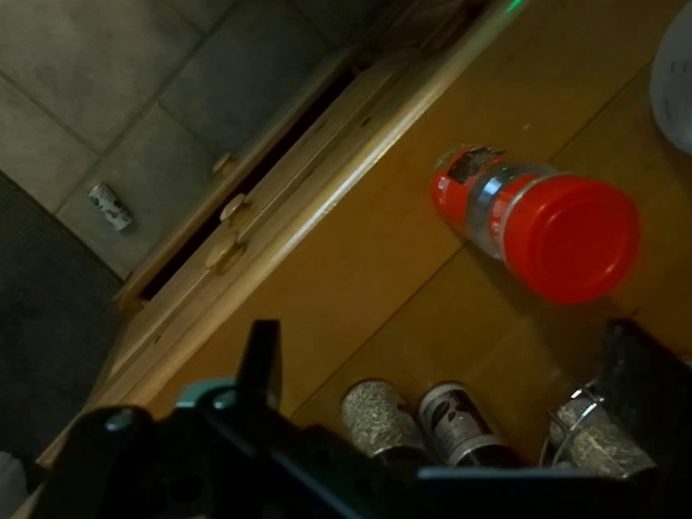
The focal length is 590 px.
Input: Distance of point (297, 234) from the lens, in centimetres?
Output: About 36.8 cm from the camera.
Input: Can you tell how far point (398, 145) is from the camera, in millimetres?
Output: Depth: 358 mm.
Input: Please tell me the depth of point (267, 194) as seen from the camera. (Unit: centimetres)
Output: 69.8 cm.
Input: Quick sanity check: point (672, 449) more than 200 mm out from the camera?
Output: nope
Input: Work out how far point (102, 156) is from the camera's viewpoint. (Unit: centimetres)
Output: The camera is 114.0 cm from point (102, 156).
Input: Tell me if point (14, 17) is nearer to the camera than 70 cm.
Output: nope
